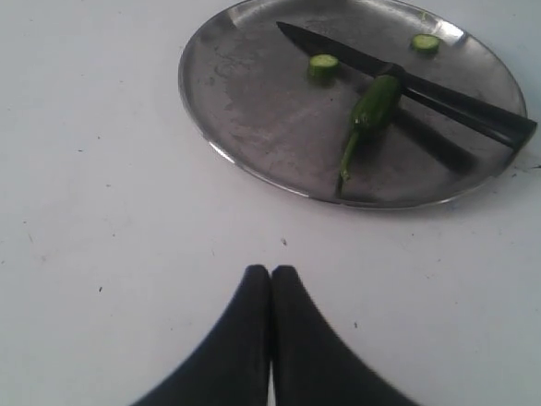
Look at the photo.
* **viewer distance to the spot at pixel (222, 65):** 35.5 centimeters.
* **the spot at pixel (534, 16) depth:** 44.6 centimeters.
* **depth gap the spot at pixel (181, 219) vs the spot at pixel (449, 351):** 3.5 centimeters.
